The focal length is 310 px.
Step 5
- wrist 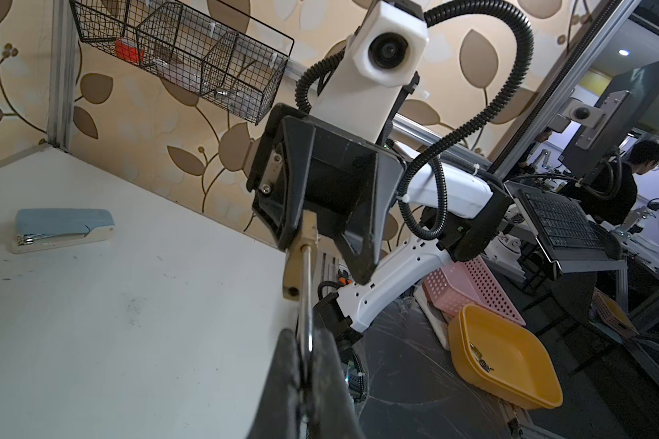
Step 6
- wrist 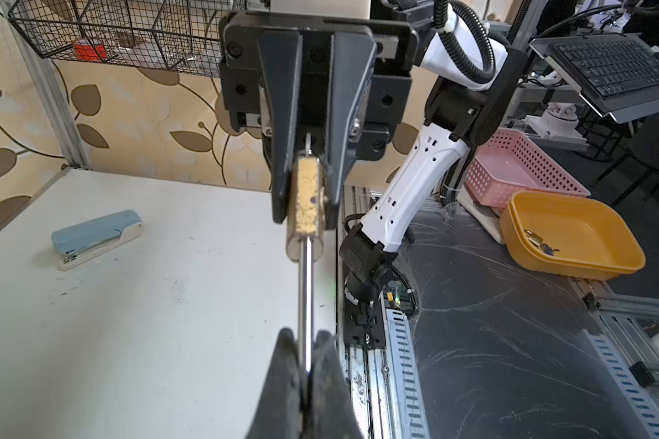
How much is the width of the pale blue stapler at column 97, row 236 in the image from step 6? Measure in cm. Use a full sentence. A gripper closing on the pale blue stapler at column 97, row 236 in the image from step 6 needs an opening of about 6.7 centimetres.
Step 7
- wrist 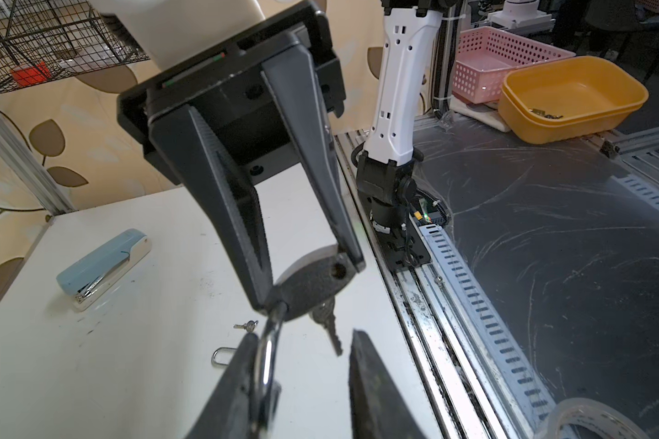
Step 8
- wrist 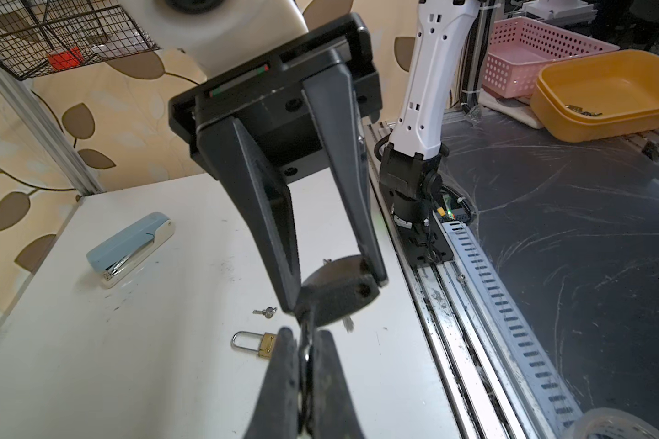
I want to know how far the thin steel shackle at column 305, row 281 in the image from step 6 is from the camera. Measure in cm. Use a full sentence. The range from the camera to the thin steel shackle at column 305, row 281 in the image from step 6 is 8.8 centimetres.
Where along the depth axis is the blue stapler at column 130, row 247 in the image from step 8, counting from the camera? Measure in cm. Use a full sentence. In camera coordinates, the blue stapler at column 130, row 247 in the image from step 8 has a depth of 56.5 centimetres.
